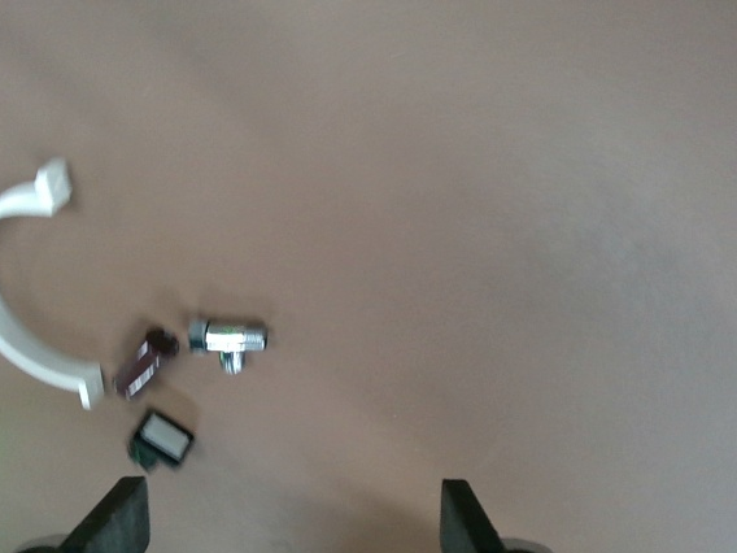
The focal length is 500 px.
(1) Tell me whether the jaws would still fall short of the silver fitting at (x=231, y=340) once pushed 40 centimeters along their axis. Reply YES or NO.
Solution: NO
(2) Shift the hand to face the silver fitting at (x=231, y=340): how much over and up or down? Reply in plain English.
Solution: Needs 6.1 centimeters left and 2.6 centimeters up to point at the silver fitting at (x=231, y=340).
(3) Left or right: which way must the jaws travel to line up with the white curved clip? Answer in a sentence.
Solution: I'd say left.
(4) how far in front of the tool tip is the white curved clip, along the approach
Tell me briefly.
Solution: 18.1 centimeters.
